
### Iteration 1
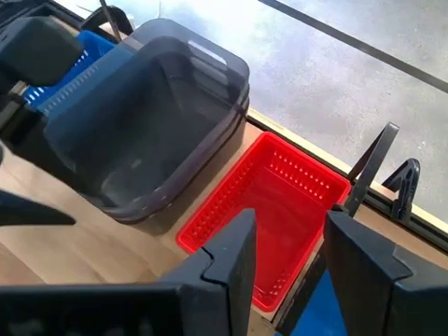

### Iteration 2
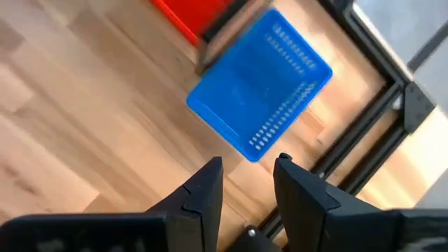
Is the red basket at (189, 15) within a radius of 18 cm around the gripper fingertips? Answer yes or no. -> No
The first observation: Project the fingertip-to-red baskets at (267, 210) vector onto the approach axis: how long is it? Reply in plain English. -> 23.8 cm in the pointing direction.
